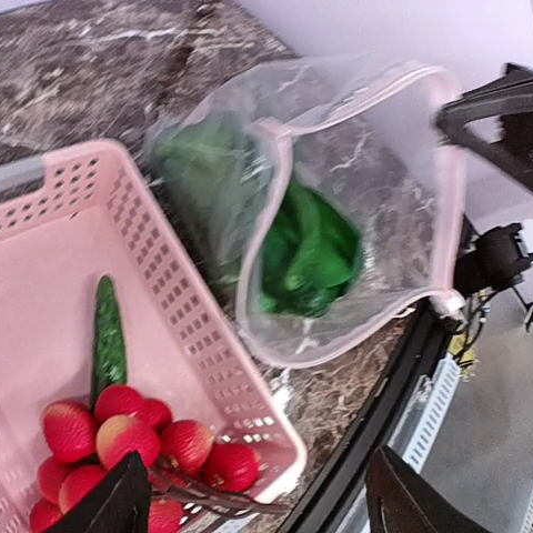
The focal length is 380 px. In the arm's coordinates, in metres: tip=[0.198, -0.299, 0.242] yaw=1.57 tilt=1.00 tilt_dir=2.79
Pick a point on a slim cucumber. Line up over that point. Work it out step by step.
Slim cucumber: pixel (110, 350)
Going straight down, the gripper lands at: (124, 455)
Error right in the picture ≈ -0.022 m
Error up in the picture ≈ 0.078 m
Picture right, in the arm's axes = (cos(yaw), sin(yaw)) = (cos(1.57), sin(1.57)) = (0.001, 1.000)
Picture up, in the arm's axes = (-sin(yaw), cos(yaw)) = (-1.000, 0.001)
Move = error right × picture right + error up × picture up = -0.022 × (0.001, 1.000) + 0.078 × (-1.000, 0.001) = (-0.078, -0.022) m
Goal = tip + move = (0.198, -0.299) + (-0.078, -0.022) = (0.120, -0.321) m
Length of the move = √((-0.078)² + (-0.022)²) = 0.081 m
Already lined up (within 0.02 m)? 0.081 ≥ 0.02, so no
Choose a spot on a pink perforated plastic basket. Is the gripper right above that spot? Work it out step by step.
Pink perforated plastic basket: pixel (1, 280)
Going straight down, the gripper lands at: (124, 455)
Error right in the picture ≈ -0.123 m
Error up in the picture ≈ 0.126 m
Picture right, in the arm's axes = (cos(yaw), sin(yaw)) = (cos(1.57), sin(1.57)) = (0.001, 1.000)
Picture up, in the arm's axes = (-sin(yaw), cos(yaw)) = (-1.000, 0.001)
Move = error right × picture right + error up × picture up = -0.123 × (0.001, 1.000) + 0.126 × (-1.000, 0.001) = (-0.126, -0.123) m
Goal = tip + move = (0.198, -0.299) + (-0.126, -0.123) = (0.072, -0.422) m
Length of the move = √((-0.126)² + (-0.123)²) = 0.176 m
Lined up (within 0.02 m)? 0.176 ≥ 0.02, so no
